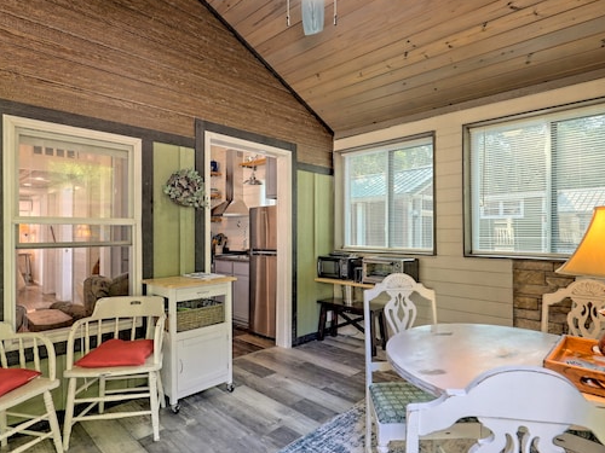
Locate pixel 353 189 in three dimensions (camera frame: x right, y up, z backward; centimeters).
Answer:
(66, 48, -472)

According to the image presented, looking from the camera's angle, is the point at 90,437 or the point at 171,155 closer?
the point at 90,437

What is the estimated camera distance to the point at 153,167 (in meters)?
3.08

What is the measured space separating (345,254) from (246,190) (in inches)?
102

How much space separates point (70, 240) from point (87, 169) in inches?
21.7

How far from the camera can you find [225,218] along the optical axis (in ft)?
20.9

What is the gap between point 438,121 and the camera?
379 centimetres

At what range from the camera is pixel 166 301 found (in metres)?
2.92

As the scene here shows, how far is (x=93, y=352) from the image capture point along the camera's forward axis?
243cm

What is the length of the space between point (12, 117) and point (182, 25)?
1627 millimetres

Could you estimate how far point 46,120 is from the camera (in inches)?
99.4

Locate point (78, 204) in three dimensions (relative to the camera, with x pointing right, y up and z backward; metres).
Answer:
(-1.69, 0.16, -2.78)

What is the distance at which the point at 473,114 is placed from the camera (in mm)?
3545

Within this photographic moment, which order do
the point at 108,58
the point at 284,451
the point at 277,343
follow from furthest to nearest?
1. the point at 277,343
2. the point at 108,58
3. the point at 284,451

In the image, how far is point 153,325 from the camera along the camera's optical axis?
2.90 meters

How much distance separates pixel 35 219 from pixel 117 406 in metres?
1.51

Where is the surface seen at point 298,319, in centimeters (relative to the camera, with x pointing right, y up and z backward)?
(-5, -108, -426)

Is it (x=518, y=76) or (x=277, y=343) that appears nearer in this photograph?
(x=518, y=76)

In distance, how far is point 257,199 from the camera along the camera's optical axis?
6244 mm

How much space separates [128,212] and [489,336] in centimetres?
272

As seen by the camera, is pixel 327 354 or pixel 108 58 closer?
pixel 108 58

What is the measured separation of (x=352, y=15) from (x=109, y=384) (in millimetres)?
3597

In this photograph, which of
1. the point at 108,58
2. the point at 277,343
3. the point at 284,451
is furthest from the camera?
the point at 277,343
